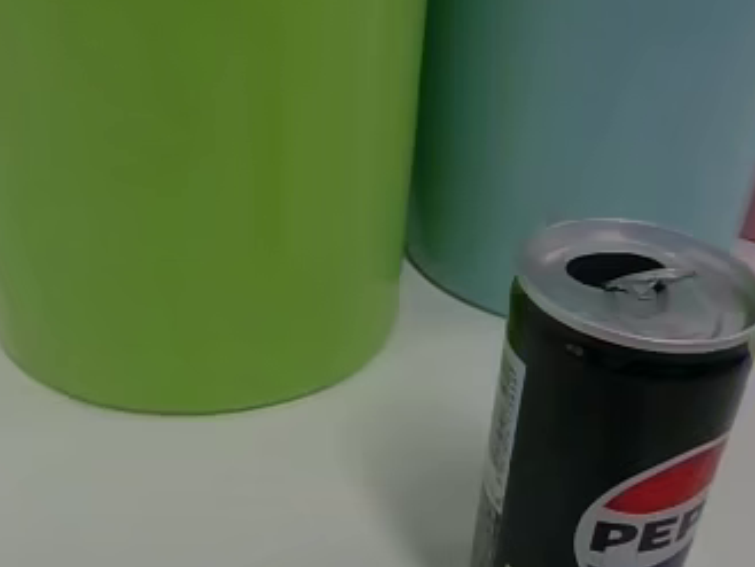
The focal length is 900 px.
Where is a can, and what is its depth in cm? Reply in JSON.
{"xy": [620, 382], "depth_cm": 16.9}
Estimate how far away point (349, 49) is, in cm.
25.2
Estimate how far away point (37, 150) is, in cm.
24.6
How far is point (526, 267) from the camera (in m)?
0.184
